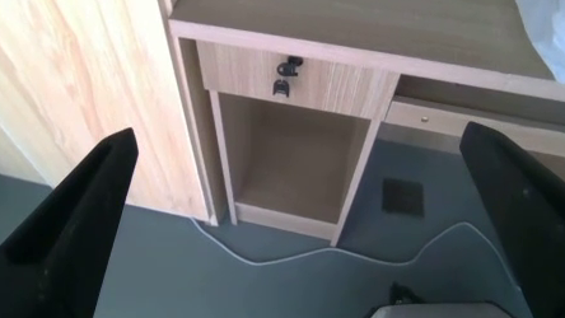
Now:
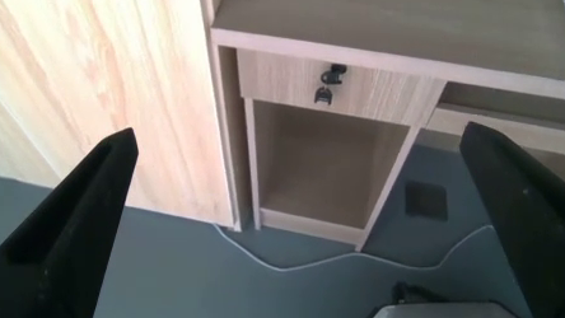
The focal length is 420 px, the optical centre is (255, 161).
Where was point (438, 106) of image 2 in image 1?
[394, 99]
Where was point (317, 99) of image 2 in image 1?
[275, 92]
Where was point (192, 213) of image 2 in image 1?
[168, 206]
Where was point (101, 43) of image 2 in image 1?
[64, 35]
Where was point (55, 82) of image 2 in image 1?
[24, 73]
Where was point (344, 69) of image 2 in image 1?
[300, 61]
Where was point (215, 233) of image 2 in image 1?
[193, 228]
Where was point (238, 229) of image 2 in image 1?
[215, 224]
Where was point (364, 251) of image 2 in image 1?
[339, 246]
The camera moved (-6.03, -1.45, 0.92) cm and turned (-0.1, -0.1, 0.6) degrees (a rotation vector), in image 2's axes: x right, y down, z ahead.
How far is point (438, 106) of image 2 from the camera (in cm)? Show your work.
Match in image 1: (394, 99)
Lens distortion: small
Corrected for the turn = (394, 99) rotated by (0.1, 0.1, -0.6) degrees = (394, 97)
Parallax in x = 394 - 438 = -44 px
Pixels from centre = 394 - 255 = 139 px
Depth = (focal length · move right - pixels from centre · move ahead) / parallax = (420 · (-6.03) - 139 · 0.92) / (-44) = (-2532.6 - 127.88) / (-44) = -2660.48 / (-44) = 60.5 cm
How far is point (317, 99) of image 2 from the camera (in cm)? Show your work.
Match in image 1: (275, 92)
Lens distortion: small
Corrected for the turn = (275, 92) rotated by (0.1, 0.1, -0.6) degrees = (275, 91)
Parallax in x = 275 - 317 = -42 px
Pixels from centre = 275 - 255 = 20 px
Depth = (focal length · move right - pixels from centre · move ahead) / parallax = (420 · (-6.03) - 20 · 0.92) / (-42) = (-2532.6 - 18.4) / (-42) = -2551 / (-42) = 60.7 cm
